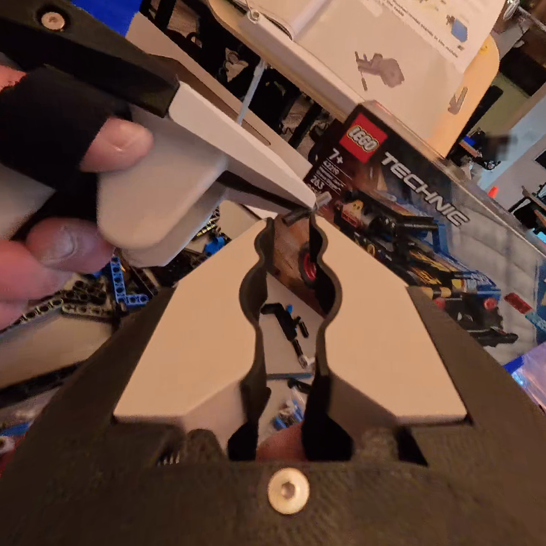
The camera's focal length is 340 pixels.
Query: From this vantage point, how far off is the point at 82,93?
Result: 10.1 centimeters
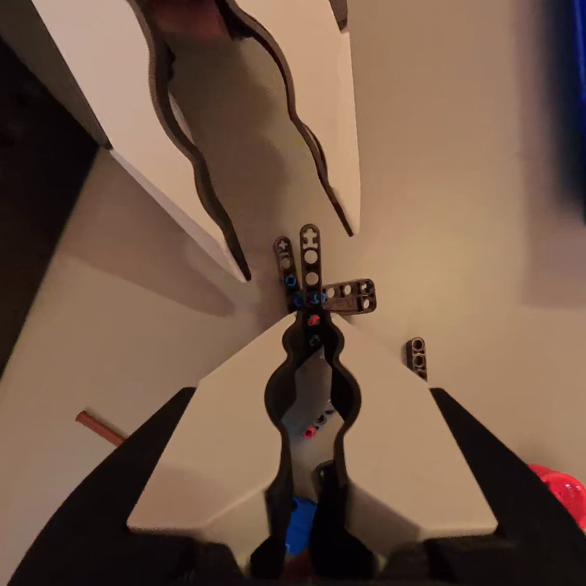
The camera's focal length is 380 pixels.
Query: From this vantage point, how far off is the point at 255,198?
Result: 20.9 centimeters
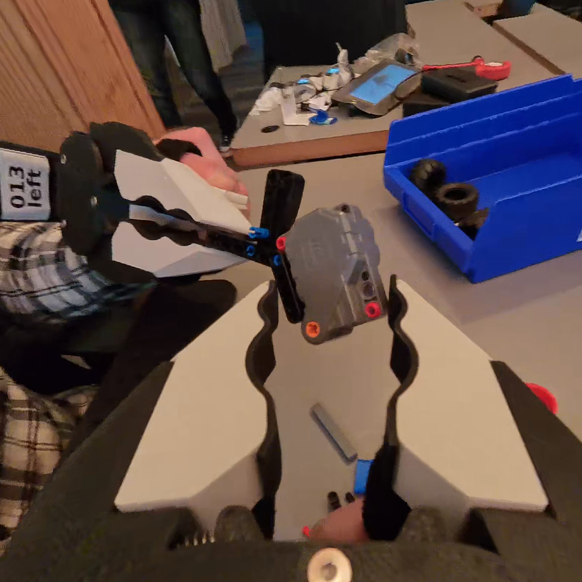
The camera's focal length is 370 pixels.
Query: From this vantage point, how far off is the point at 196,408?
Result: 7.9 centimeters
